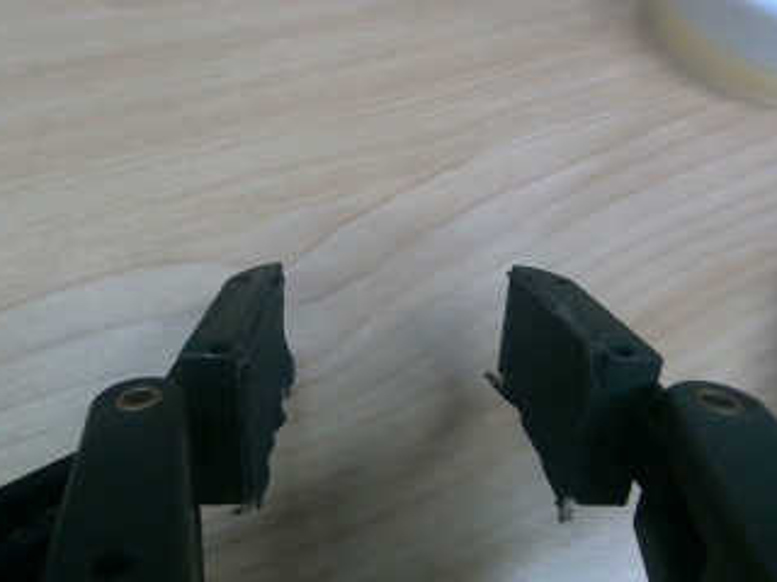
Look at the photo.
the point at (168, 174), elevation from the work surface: 0.0 centimetres.
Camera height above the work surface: 14.8 centimetres.
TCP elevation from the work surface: 4.2 centimetres.
